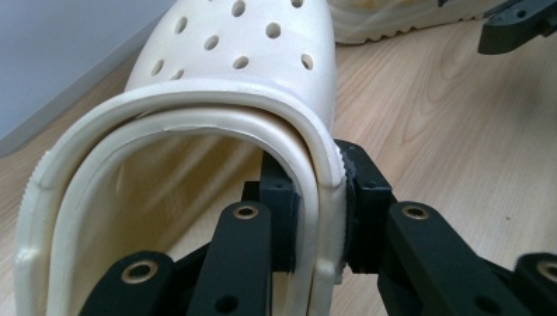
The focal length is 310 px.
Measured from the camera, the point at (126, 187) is 11.7 centimeters away.
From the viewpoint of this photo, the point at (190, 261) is 6.8 centimeters away.
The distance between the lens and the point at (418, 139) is 21.8 centimeters.
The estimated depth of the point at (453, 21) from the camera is 26.9 centimeters.
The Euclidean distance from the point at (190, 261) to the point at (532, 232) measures 24.0 centimeters.
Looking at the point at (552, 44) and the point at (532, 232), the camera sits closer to the point at (532, 232).
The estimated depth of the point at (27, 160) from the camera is 16.5 centimeters.
